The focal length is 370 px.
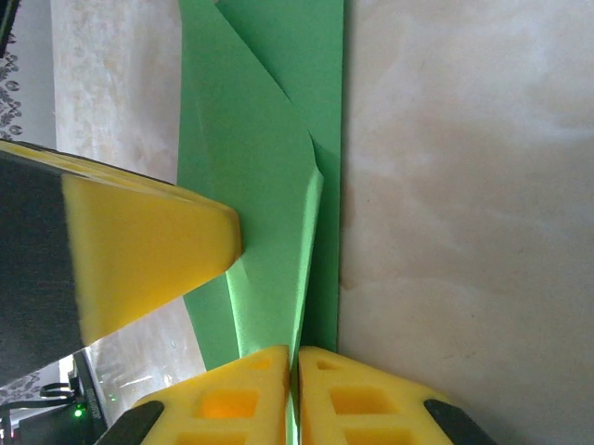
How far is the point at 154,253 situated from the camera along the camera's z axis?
8.1cm

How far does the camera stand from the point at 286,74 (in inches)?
3.80

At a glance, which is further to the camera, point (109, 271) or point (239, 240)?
point (239, 240)

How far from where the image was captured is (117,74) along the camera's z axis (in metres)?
0.235

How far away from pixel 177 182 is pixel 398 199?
4.32 inches

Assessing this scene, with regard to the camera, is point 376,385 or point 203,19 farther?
point 203,19

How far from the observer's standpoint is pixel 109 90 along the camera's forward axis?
25.3cm

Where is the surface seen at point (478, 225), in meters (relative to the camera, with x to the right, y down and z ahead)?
(0.032, 0.000, 0.064)

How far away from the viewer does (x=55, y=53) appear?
1.438 feet

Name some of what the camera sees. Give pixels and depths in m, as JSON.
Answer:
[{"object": "paper", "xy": [260, 167], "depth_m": 0.105}]

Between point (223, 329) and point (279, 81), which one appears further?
point (223, 329)

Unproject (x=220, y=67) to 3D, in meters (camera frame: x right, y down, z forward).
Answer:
(-0.025, -0.052, 0.117)

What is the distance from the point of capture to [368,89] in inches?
3.14

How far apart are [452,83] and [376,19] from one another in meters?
0.024

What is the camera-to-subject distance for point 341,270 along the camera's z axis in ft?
0.298

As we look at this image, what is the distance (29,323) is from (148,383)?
0.601 ft

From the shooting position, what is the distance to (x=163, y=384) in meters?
0.208
